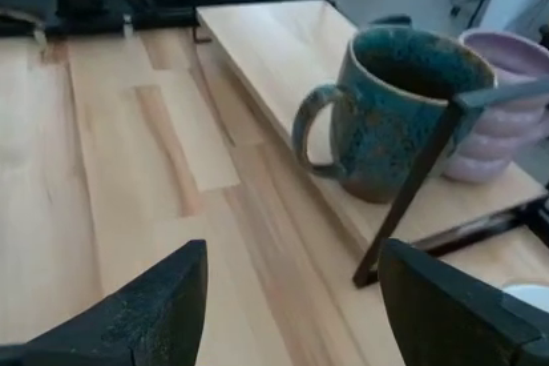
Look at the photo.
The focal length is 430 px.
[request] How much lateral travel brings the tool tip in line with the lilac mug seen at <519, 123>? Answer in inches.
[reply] 7.5 in to the right to line up with the lilac mug seen at <519, 123>.
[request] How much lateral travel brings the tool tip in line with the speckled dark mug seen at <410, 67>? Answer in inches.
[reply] 4.3 in to the right to line up with the speckled dark mug seen at <410, 67>.
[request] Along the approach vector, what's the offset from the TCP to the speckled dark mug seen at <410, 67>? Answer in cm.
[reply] 24.9 cm ahead.
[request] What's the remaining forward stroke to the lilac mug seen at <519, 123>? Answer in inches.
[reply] 9.0 in along the approach axis.
